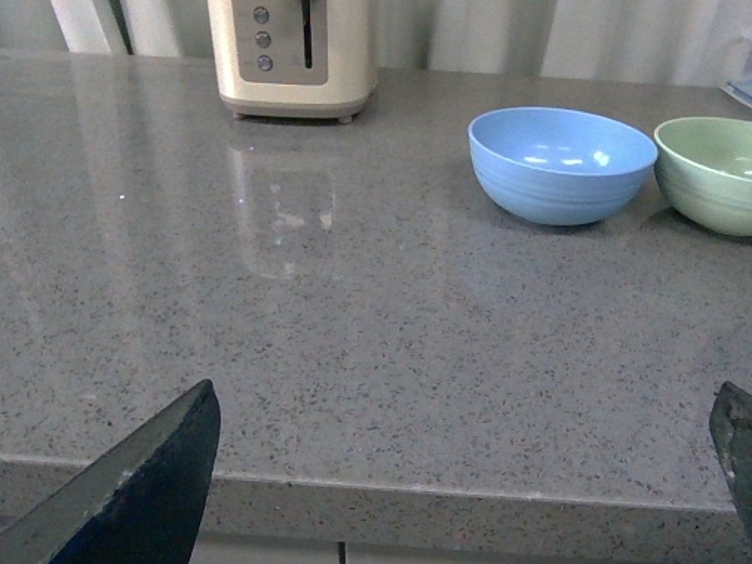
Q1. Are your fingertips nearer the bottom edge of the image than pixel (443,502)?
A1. No

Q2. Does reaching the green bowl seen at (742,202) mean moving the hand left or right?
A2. Right

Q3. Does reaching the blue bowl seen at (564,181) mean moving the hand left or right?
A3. Right

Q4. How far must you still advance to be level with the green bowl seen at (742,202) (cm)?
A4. 28 centimeters

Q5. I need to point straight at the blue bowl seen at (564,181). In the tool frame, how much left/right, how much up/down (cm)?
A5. Right 9 centimeters, down 6 centimeters

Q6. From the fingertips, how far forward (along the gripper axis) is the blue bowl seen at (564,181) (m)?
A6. 0.27 meters

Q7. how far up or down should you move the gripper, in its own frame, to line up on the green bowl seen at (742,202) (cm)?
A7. Down 8 centimeters

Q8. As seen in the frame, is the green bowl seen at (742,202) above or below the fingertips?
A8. Above

